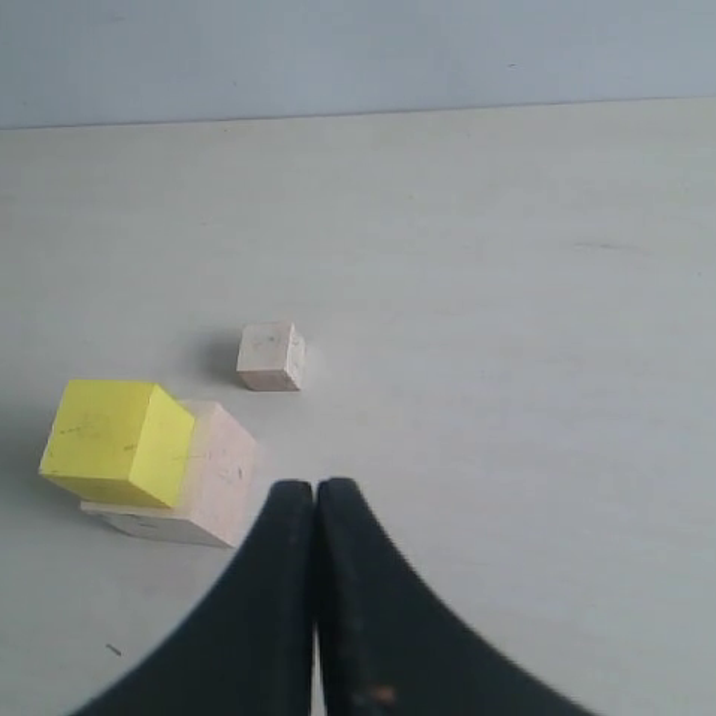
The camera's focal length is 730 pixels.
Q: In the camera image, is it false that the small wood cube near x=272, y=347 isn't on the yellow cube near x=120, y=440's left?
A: no
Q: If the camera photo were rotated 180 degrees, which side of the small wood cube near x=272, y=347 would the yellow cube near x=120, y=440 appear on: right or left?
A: right
